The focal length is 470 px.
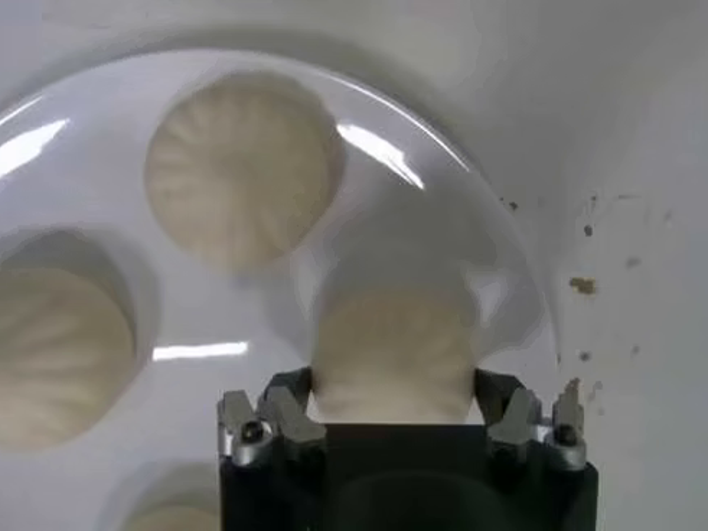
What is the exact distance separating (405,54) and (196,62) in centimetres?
10.2

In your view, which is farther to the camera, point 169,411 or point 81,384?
point 169,411

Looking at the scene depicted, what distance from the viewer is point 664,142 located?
0.25 m

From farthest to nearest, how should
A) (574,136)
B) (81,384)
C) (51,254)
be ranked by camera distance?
(574,136) > (51,254) > (81,384)

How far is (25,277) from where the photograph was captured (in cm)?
20.2

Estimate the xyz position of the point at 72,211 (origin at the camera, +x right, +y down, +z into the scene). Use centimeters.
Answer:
(-13.1, -2.5, 22.4)

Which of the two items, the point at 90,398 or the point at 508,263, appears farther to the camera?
the point at 508,263

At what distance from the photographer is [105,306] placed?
0.21 metres

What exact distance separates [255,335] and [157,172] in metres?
0.09

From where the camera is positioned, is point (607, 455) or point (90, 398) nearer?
point (90, 398)

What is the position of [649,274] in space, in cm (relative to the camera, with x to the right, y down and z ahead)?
(16.2, 0.5, 25.1)

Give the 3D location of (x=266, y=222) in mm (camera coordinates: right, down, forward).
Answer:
(-37, -18, 202)

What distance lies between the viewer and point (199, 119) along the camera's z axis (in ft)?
0.65

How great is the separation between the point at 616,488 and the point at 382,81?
25.4 cm

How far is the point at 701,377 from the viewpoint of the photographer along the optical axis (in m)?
0.26

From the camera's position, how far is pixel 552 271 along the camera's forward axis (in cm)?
24.8

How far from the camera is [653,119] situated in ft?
0.81

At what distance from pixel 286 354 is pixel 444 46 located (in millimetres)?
176

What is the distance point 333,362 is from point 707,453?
0.22 meters

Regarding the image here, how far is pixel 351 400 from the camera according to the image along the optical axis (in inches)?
8.86

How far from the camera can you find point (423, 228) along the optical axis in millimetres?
233

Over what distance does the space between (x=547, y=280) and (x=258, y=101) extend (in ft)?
0.56

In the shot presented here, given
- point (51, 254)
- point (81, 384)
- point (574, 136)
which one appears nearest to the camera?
point (81, 384)
